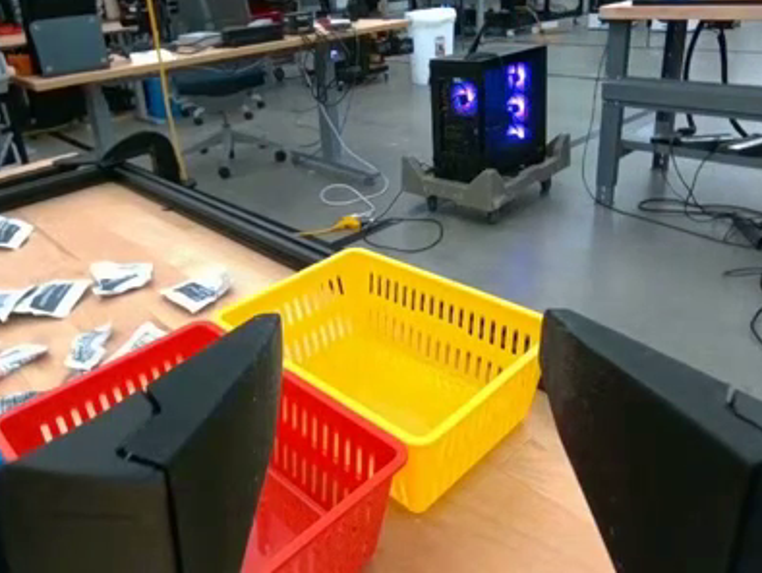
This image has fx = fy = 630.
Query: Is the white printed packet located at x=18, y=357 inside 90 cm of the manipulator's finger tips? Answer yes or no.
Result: yes
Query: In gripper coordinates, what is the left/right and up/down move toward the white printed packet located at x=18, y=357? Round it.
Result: left: 23 cm, down: 17 cm
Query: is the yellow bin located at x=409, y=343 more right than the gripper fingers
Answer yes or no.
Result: yes
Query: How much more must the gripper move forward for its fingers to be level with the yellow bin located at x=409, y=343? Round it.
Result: around 23 cm
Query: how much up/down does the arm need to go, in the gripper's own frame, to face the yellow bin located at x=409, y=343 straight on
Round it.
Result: down: 14 cm
